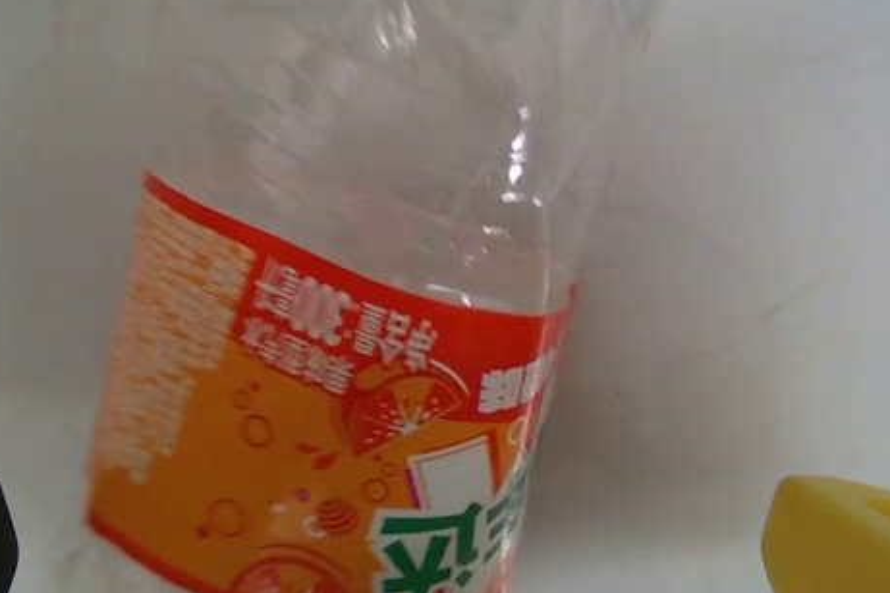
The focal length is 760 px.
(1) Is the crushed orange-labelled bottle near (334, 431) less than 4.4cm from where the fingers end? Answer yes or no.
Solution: yes
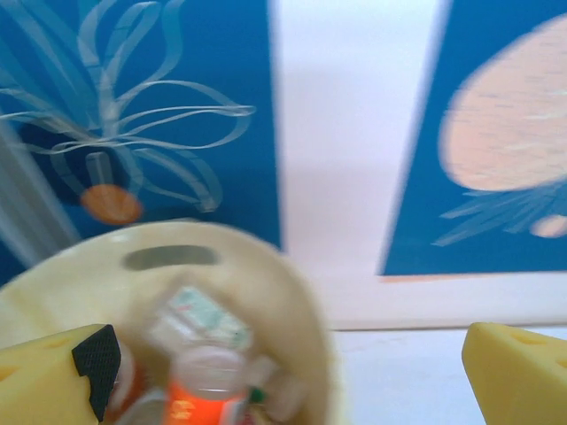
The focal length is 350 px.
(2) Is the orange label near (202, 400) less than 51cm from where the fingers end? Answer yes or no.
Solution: yes
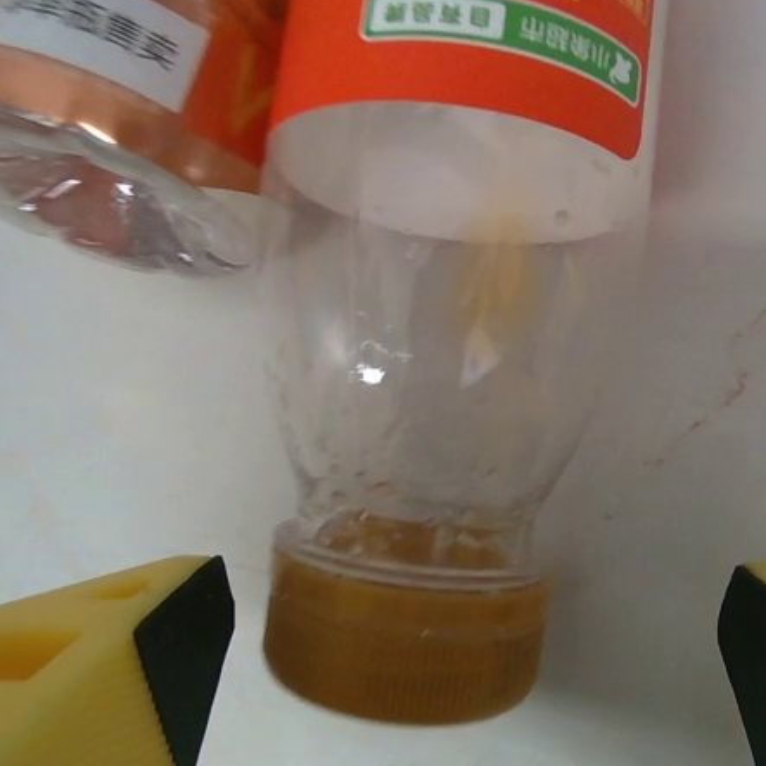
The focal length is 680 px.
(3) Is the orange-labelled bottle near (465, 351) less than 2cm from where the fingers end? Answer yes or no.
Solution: no
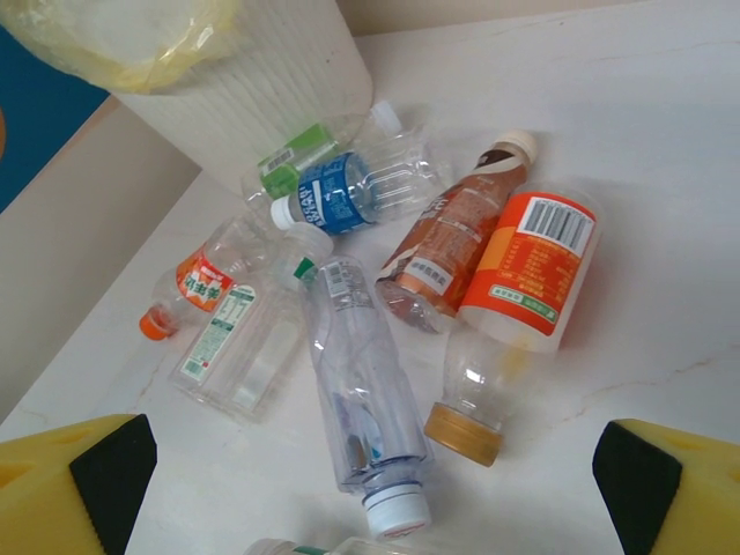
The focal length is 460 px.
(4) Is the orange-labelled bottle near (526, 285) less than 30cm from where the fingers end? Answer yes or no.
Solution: yes
